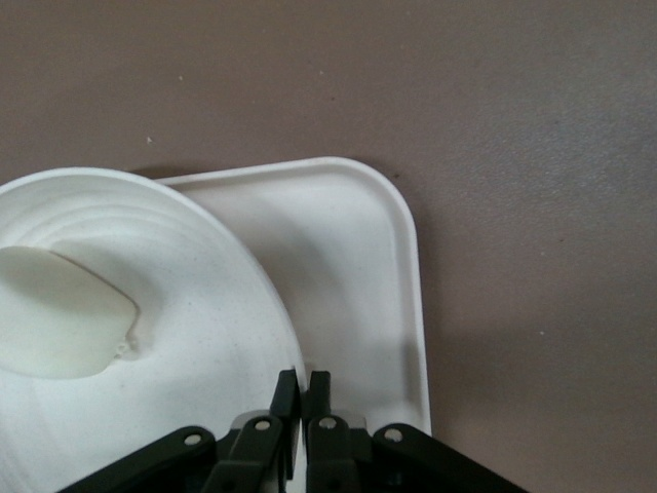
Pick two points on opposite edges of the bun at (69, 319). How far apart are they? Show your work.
Actual size ≈ 4.8 cm
Opposite edges: (69, 260), (69, 378)
Apparent size = 378 − 260 = 118 px
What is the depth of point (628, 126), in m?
0.144
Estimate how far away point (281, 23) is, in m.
0.163
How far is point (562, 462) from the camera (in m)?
0.159
